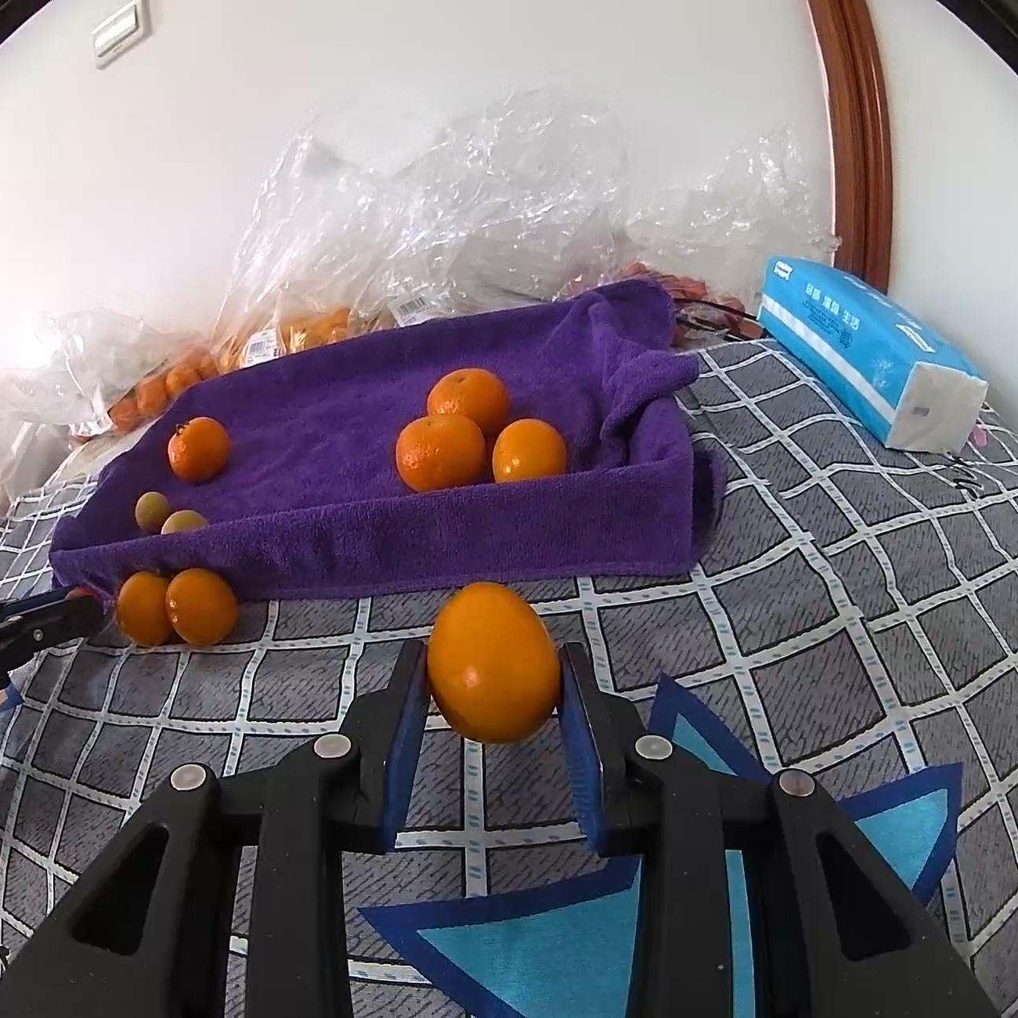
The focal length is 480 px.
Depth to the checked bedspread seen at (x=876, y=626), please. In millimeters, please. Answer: 125
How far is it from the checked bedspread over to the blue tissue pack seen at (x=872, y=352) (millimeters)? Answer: 153
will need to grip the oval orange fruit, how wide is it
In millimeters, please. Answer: 30
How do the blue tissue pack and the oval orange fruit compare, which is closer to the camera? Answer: oval orange fruit
